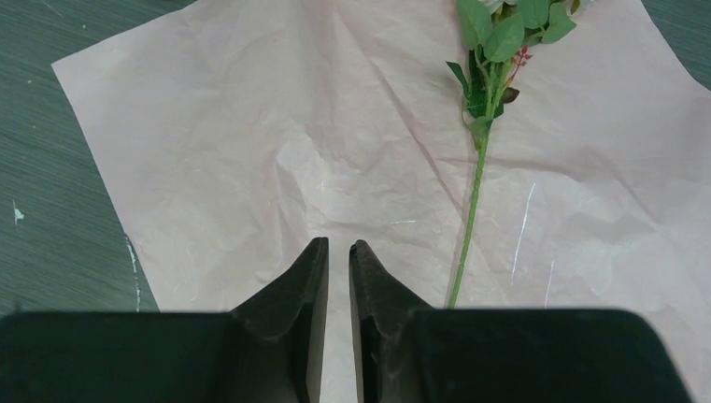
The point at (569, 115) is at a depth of 38.0 centimeters.
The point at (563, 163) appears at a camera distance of 37.1 centimeters.
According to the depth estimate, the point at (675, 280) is 36.0 centimeters from the camera.
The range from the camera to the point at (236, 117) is 37.0 centimeters.
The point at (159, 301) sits 34.8 centimeters from the camera.
